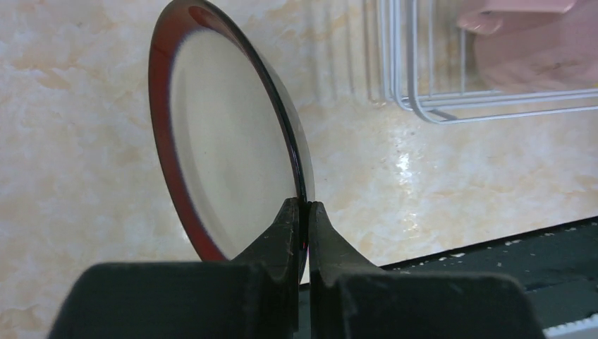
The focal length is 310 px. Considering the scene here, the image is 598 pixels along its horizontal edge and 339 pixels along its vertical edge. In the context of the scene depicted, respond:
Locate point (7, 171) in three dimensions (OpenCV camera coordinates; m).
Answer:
(-0.278, 0.002, 0.283)

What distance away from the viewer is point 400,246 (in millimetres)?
326

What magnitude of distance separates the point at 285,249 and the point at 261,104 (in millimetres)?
94

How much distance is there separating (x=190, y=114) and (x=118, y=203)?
0.511 ft

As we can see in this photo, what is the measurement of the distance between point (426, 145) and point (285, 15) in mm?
186

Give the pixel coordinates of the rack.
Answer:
(423, 105)

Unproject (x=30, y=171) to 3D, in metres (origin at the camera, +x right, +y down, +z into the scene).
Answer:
(-0.258, 0.002, 0.284)

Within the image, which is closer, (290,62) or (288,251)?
(288,251)

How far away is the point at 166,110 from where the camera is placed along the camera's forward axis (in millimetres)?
216

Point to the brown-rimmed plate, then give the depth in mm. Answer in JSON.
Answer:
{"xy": [225, 140], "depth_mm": 189}

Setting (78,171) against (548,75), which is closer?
(548,75)

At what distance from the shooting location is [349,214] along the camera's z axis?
316mm

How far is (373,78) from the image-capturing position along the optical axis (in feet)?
0.97

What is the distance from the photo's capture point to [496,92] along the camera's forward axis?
305 mm

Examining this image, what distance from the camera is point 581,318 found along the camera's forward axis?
0.35 meters

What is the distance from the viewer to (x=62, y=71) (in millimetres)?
272

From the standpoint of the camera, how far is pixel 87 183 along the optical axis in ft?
0.95

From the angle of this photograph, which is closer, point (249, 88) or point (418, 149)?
point (249, 88)

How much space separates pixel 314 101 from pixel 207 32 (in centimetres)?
14.1
